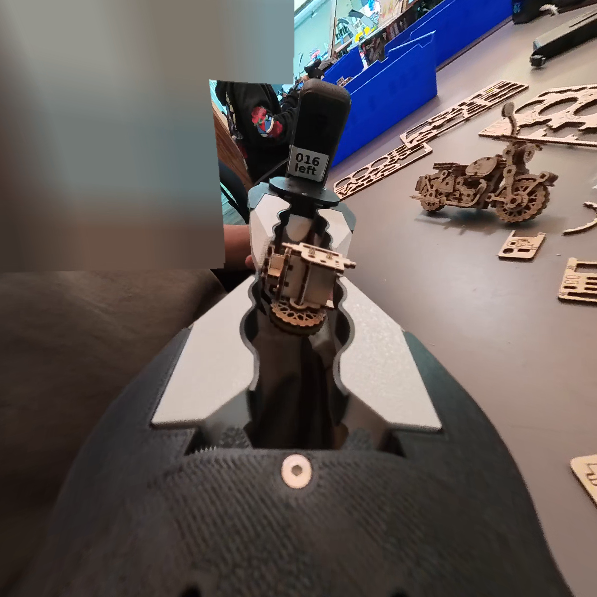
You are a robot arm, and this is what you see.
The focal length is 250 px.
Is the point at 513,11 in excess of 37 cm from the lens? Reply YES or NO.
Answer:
YES
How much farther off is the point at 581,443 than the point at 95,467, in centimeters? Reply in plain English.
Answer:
6.6 cm.
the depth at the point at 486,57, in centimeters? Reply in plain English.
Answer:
Maybe 53.1 cm.
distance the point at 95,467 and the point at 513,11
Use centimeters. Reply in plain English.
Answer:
About 99.6 cm apart.
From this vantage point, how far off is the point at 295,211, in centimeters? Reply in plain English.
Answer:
24.3 cm.
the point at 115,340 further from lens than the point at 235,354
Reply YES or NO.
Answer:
YES
